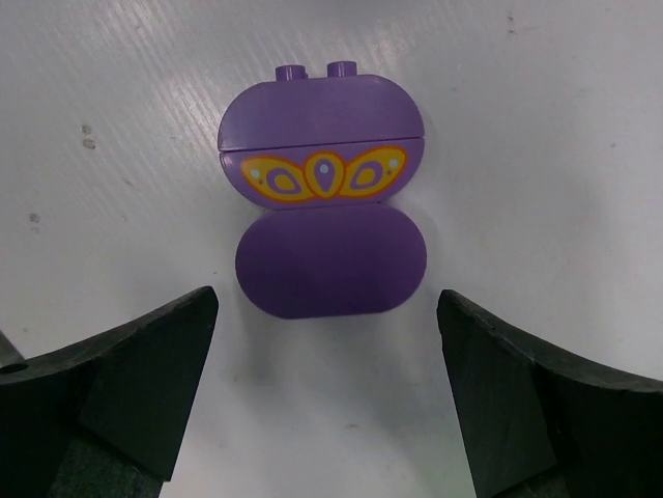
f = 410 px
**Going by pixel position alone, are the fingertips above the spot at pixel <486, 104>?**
No.

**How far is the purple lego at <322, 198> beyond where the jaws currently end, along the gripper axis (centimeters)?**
Around 1.0 cm to go.

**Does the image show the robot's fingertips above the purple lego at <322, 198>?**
No.

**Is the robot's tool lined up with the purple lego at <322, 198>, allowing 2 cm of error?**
No.

